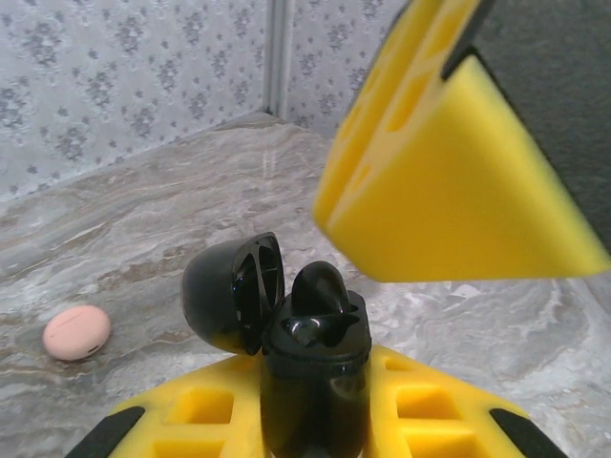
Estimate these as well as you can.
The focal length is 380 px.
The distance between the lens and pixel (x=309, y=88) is 788 millimetres.
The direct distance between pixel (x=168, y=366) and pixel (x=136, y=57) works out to 460 millimetres.
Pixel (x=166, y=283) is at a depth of 387 millimetres.
